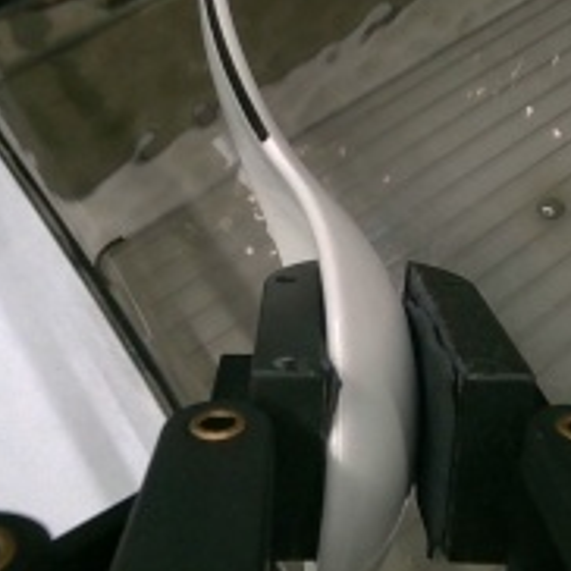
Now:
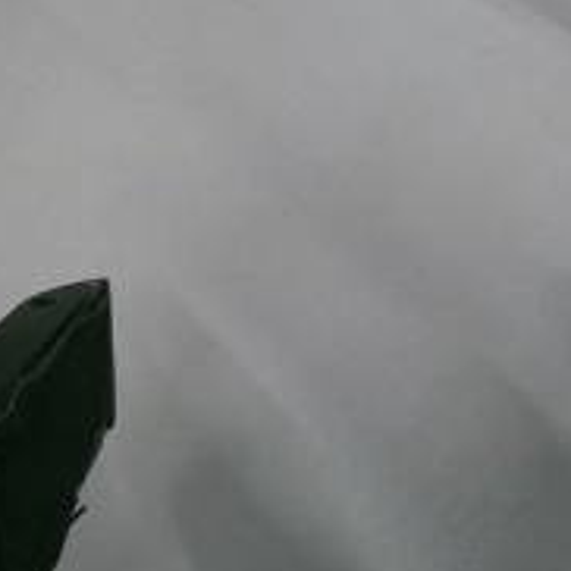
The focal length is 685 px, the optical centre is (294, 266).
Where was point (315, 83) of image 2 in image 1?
out of view
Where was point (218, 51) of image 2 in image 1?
out of view
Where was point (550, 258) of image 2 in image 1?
out of view
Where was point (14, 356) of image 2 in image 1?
on the gripper
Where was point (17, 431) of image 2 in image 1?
on the gripper
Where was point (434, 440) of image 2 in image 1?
out of view
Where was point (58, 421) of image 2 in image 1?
on the gripper
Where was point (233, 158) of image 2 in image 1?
out of view
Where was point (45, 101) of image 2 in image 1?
out of view
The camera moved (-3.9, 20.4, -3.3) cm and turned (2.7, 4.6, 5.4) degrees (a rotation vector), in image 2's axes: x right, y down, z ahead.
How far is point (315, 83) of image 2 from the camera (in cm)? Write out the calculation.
In image 1: out of view, so can't triangulate
Depth by eye ≈ 15.4 cm
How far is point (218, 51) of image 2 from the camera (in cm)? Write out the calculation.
In image 1: out of view, so can't triangulate
Depth by eye ≈ 16.1 cm
